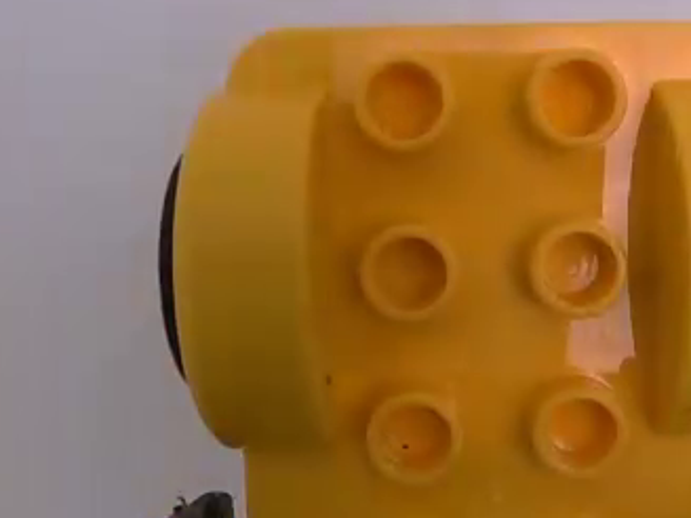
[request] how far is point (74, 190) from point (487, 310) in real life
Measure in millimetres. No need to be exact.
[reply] 187 mm
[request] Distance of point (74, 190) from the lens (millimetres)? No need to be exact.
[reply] 245 mm
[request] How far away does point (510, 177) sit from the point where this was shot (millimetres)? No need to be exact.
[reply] 80 mm
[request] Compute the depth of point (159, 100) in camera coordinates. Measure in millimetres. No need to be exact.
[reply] 244 mm
